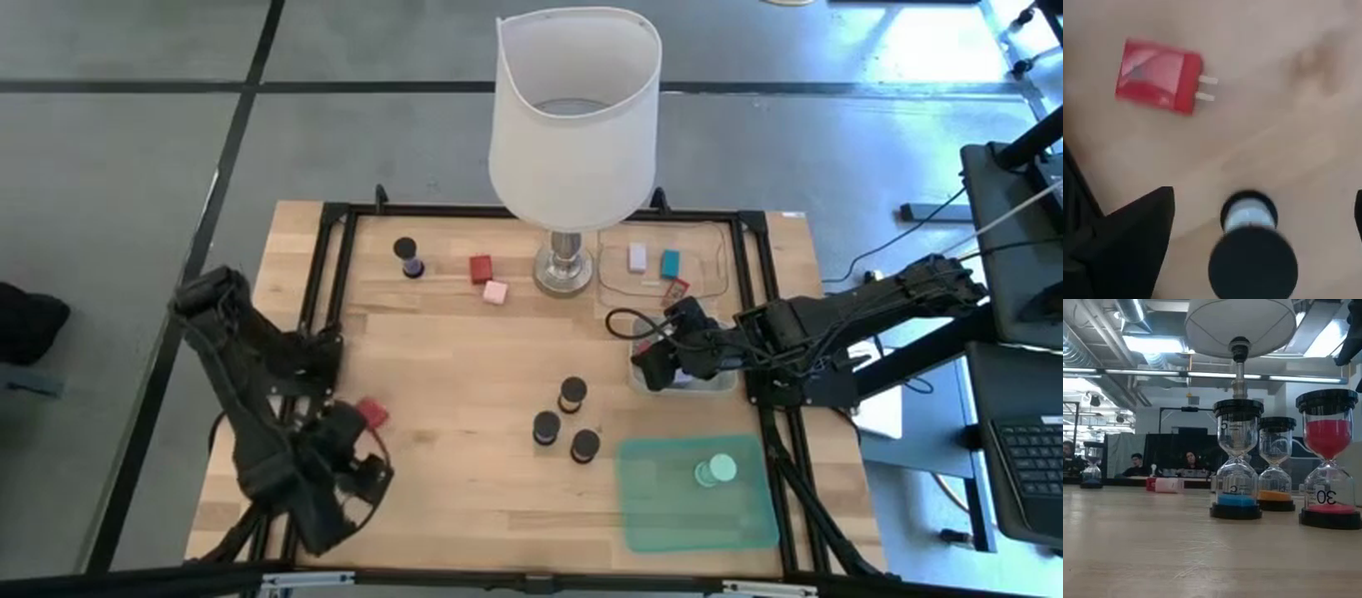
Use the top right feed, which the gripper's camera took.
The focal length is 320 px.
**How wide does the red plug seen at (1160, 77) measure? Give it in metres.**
Around 0.059 metres.

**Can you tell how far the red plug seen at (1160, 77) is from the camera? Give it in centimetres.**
Around 23.1 centimetres.

